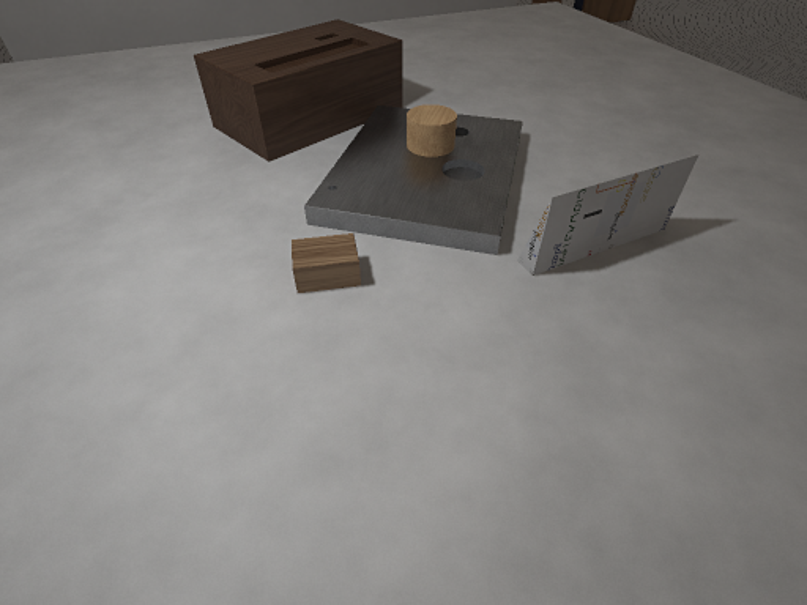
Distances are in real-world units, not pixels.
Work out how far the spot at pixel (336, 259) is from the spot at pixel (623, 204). 8.7 in.
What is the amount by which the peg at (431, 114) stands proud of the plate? 1.2 in.
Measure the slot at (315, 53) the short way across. 1.3 in.
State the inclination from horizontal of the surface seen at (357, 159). 0 degrees.
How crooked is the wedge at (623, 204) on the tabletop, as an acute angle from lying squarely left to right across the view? 26 degrees.
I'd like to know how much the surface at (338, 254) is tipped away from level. 1 degree.
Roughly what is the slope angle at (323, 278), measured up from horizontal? 90 degrees.
